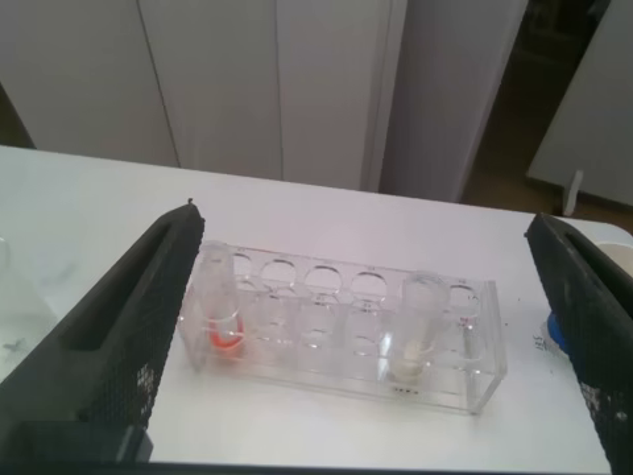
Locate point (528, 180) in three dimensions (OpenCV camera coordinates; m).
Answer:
(0.813, -0.220, 1.615)

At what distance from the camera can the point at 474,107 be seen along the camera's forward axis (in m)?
1.077

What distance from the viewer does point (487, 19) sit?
0.932m

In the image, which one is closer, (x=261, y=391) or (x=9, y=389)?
(x=9, y=389)

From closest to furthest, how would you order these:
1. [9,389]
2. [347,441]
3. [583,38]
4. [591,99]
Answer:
1. [9,389]
2. [347,441]
3. [591,99]
4. [583,38]

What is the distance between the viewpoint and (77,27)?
116.7 centimetres

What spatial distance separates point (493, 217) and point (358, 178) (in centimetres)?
68.0

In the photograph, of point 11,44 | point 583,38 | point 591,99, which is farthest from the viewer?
point 583,38

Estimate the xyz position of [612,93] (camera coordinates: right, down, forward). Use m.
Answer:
(0.898, -0.438, 1.264)

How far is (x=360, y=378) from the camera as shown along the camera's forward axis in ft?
1.105

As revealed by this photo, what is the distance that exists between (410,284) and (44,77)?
4.357 feet

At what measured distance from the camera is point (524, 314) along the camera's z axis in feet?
1.305

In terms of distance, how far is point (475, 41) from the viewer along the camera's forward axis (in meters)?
0.975

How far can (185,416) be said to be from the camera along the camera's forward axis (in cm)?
33.4

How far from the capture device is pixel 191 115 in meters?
1.420

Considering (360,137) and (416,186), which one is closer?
(360,137)

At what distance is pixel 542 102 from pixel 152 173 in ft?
6.549

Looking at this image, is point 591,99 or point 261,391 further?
point 591,99

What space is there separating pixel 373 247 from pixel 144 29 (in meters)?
1.149

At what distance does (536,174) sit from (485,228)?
126.7 cm

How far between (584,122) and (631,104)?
12.8 centimetres

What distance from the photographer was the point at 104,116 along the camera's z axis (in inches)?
53.44

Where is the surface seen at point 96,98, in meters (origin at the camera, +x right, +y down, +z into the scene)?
(-0.664, -0.421, 1.313)
